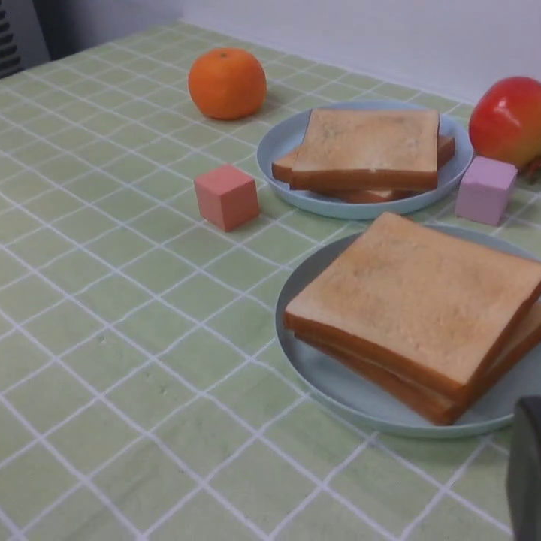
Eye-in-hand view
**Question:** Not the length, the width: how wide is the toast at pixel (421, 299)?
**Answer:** 11.4 cm

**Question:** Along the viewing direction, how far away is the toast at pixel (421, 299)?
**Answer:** 39.1 cm

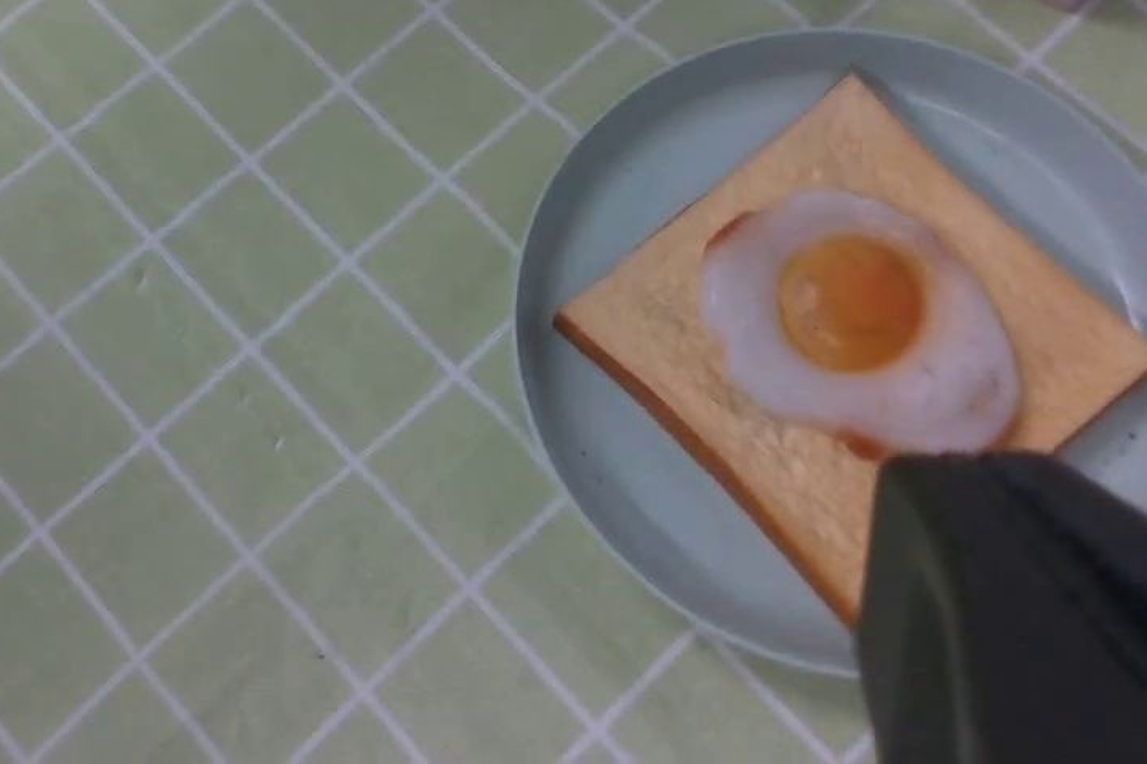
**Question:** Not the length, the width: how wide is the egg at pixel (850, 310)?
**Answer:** 8.9 cm

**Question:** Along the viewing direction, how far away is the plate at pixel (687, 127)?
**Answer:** 44.2 cm

